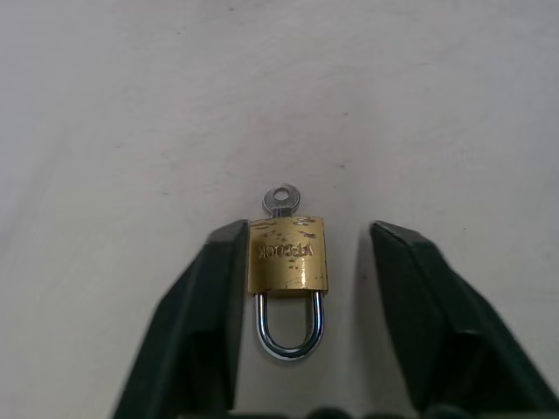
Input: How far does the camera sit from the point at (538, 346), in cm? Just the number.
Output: 8.6
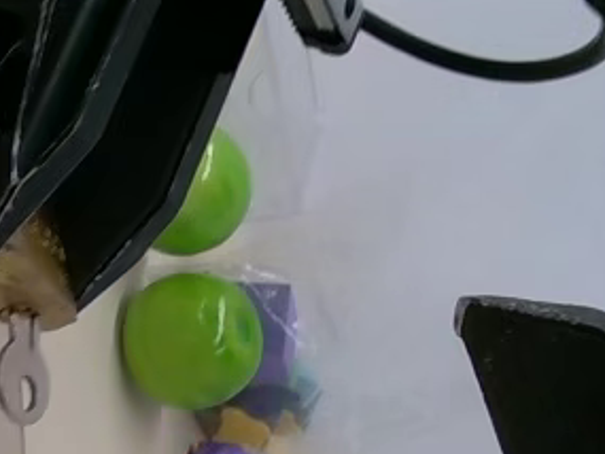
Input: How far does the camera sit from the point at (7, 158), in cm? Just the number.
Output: 10.6
